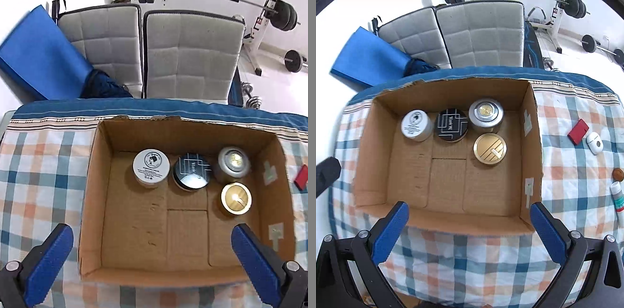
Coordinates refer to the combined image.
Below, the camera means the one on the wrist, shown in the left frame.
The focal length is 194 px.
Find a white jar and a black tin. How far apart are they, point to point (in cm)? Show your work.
White jar: pixel (151, 167), depth ≈ 35.3 cm
Black tin: pixel (192, 171), depth ≈ 36.5 cm
Difference in the image plane ≈ 7.7 cm
Depth difference = 36.5 - 35.3 = 1.2 cm
Straight-line distance = √(difference in the image plane² + depth difference²) = √(7.7² + 1.2²) = 7.8 cm
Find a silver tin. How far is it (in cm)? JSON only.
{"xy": [233, 160], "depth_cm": 34.4}
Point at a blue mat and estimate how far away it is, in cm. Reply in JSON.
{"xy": [39, 58], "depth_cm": 52.4}
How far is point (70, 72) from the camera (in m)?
0.69
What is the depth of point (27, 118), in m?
0.44
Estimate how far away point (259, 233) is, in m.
0.34
